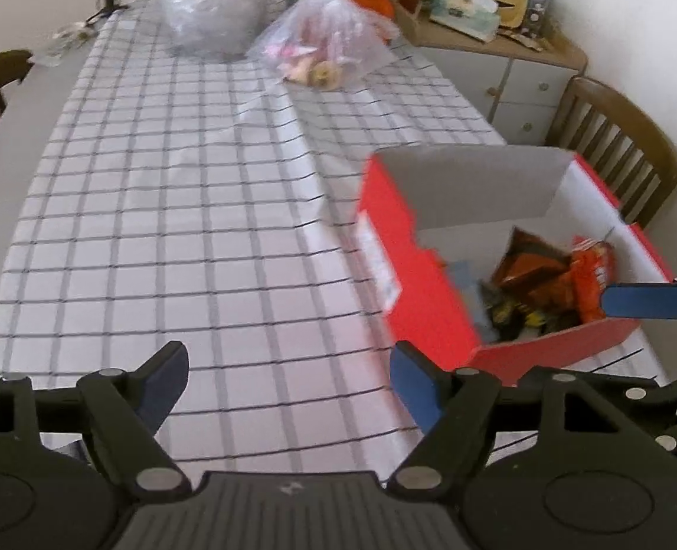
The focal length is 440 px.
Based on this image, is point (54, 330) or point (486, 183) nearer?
point (54, 330)

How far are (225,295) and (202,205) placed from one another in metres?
0.123

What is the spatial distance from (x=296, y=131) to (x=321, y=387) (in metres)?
0.349

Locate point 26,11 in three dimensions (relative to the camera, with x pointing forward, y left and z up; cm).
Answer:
(73.3, 74.8, 63.8)

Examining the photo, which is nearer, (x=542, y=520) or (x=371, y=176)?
(x=542, y=520)

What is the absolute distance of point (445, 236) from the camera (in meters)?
0.484

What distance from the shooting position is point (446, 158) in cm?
41.9

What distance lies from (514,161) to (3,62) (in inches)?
35.28

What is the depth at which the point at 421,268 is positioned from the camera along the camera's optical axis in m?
0.329

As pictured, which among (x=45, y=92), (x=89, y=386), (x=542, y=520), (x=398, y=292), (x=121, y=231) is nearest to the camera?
(x=542, y=520)

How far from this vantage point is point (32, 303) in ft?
1.098

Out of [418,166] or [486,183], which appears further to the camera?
[486,183]

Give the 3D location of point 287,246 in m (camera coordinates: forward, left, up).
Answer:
(0.438, 0.051, 0.028)

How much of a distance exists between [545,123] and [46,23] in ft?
4.567

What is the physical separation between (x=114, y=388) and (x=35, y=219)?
42.4 centimetres

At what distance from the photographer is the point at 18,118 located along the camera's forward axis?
0.508 m

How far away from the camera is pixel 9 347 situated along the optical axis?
303 mm

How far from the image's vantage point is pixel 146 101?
0.572 metres

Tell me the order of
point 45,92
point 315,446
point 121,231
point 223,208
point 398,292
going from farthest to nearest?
point 45,92 → point 223,208 → point 121,231 → point 398,292 → point 315,446

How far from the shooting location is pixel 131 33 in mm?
707

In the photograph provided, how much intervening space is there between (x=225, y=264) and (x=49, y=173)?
268 mm

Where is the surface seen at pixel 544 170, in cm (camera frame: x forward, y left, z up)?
(47.5, -24.7, 11.9)

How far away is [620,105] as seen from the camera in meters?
0.939
